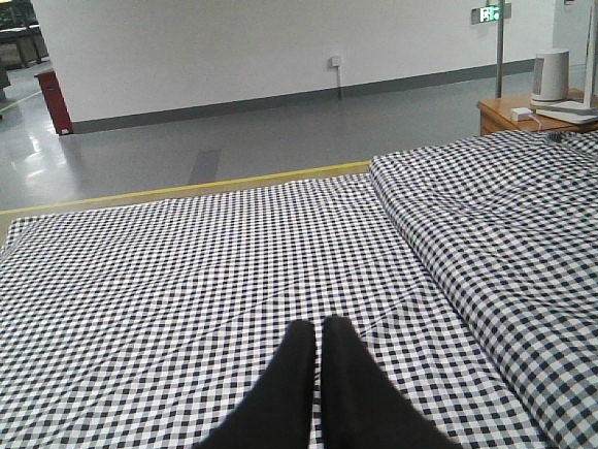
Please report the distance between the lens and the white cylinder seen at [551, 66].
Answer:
I'd say 184 cm.
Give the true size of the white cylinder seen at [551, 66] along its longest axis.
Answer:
I make the white cylinder seen at [551, 66] about 18 cm.
